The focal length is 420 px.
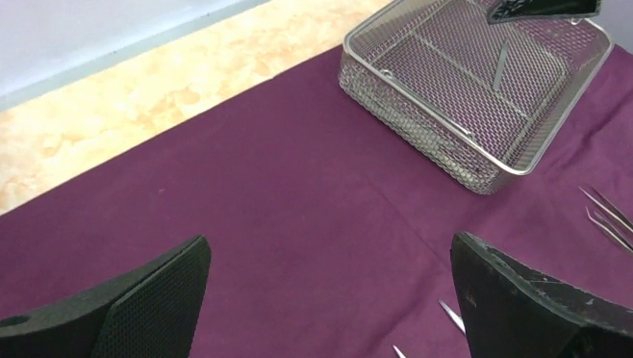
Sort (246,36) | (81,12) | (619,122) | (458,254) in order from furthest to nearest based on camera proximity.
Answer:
(619,122), (246,36), (81,12), (458,254)

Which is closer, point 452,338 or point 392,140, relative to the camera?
point 452,338

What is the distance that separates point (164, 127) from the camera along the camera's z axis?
0.447 metres

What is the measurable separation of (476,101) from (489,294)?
49.5cm

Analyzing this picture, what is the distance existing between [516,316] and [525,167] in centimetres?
37.5

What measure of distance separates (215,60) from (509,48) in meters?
0.435

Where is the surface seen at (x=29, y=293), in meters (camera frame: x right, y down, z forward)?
(-0.236, 0.094, 0.344)

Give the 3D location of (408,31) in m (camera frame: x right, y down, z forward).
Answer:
(0.133, -0.213, 0.600)

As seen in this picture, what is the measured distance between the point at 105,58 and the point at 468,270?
0.493 meters

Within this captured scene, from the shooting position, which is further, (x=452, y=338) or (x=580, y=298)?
(x=452, y=338)

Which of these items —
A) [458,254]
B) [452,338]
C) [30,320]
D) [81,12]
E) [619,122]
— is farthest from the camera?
[619,122]

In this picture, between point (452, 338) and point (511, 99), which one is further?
point (511, 99)

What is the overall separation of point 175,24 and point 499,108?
0.439 meters

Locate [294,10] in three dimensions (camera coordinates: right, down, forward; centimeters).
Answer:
(-3.0, -23.4, 58.2)

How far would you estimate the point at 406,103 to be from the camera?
0.453 m

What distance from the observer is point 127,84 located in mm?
467

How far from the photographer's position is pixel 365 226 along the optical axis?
431 mm

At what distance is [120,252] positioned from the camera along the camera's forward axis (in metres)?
0.373

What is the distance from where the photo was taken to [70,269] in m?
0.358

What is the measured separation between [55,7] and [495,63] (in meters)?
0.553

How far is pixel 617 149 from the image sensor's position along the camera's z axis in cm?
55.8

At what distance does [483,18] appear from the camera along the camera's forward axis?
2.138 feet

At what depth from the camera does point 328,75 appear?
52.8 cm
